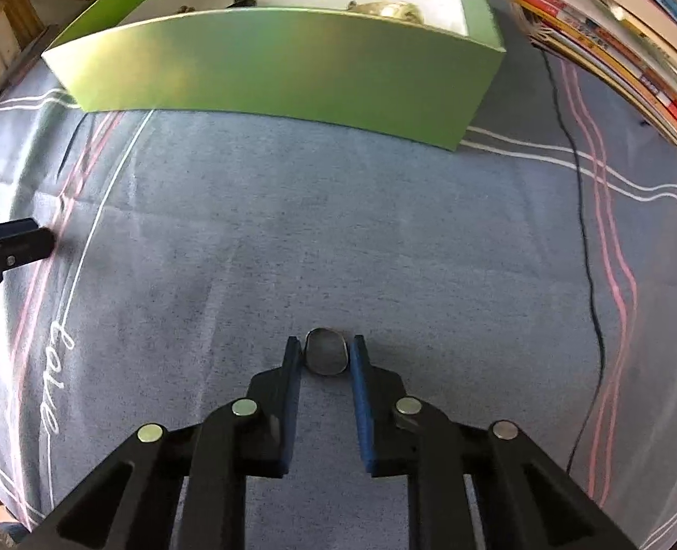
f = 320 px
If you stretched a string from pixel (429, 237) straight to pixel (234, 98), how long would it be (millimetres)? My estimate is 131 mm.
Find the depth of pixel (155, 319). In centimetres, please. 13.2 cm, roughly.
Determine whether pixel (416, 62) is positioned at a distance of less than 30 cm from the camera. Yes
